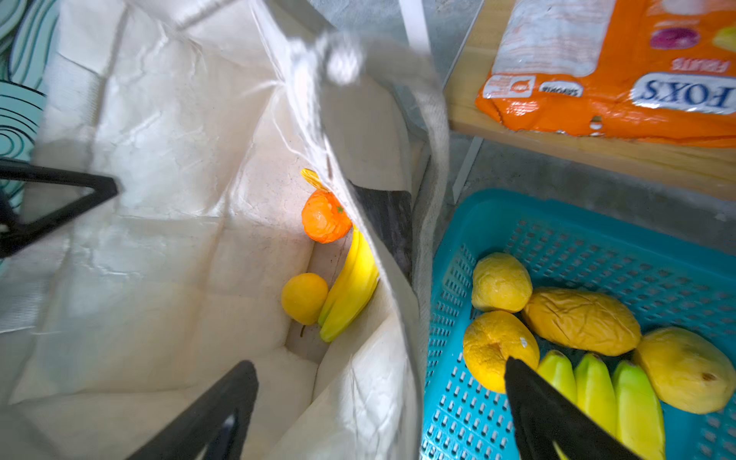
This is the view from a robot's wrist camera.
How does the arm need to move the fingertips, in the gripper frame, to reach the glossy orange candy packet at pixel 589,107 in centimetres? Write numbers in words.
twelve centimetres to the right, then eight centimetres up, then ten centimetres forward

